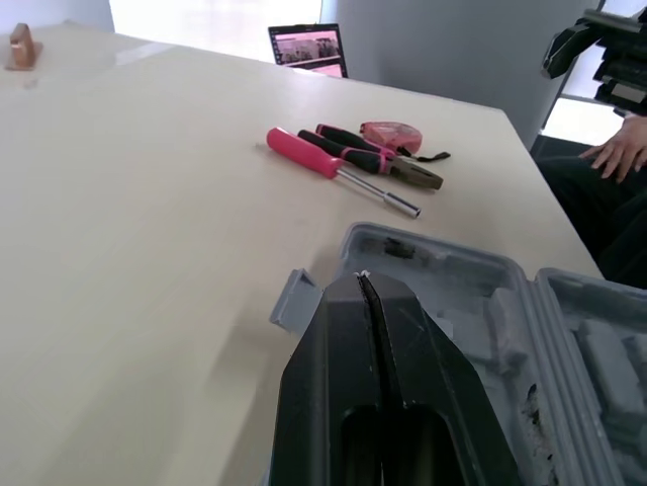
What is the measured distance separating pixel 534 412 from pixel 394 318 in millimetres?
145

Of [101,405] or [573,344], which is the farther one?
[573,344]

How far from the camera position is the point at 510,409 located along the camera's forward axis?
180 millimetres

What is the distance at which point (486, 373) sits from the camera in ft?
0.644

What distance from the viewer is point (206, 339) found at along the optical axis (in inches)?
7.47

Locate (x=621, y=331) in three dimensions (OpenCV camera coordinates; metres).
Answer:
(0.181, 0.054, 0.240)

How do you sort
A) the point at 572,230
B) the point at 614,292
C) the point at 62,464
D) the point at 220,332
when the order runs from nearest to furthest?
1. the point at 62,464
2. the point at 220,332
3. the point at 614,292
4. the point at 572,230

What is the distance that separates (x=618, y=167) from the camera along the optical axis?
2.747 ft

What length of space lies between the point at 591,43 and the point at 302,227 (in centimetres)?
22.8

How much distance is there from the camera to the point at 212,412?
0.528 ft

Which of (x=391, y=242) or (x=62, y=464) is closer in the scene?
(x=62, y=464)

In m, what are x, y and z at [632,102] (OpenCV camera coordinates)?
(0.206, -0.093, 0.263)

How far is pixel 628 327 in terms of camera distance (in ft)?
0.801

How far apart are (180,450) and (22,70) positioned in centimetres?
53.5

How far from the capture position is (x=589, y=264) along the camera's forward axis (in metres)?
0.305

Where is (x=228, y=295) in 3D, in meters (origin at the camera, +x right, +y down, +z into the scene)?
(-0.051, 0.028, 0.216)

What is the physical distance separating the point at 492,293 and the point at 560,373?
0.199 ft

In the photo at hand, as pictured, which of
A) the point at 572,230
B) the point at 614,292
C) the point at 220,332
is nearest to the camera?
the point at 220,332

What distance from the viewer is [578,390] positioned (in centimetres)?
17.8

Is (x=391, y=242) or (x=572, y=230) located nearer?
(x=391, y=242)

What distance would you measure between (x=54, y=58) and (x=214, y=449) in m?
0.588

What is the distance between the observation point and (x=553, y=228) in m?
0.340

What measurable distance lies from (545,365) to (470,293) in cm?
6.3
